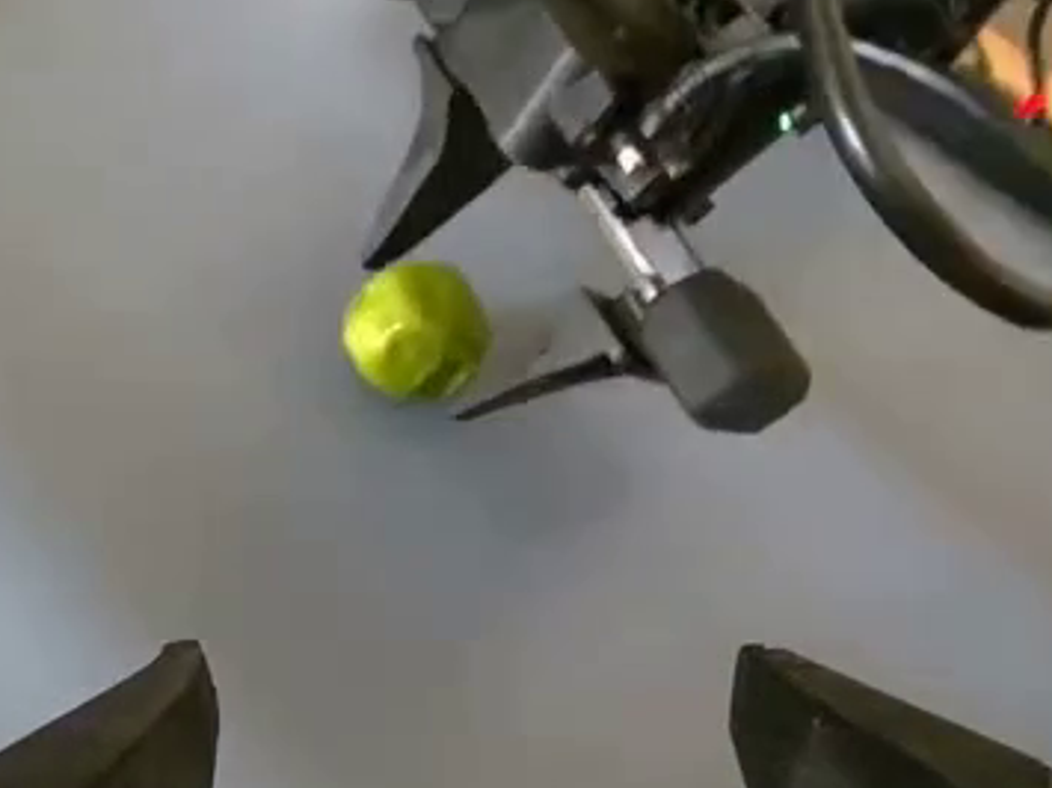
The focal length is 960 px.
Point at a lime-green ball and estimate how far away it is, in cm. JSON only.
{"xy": [416, 336], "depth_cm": 33.2}
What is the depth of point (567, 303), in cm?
41.3
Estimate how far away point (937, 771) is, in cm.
7.4
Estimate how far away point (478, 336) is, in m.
0.342
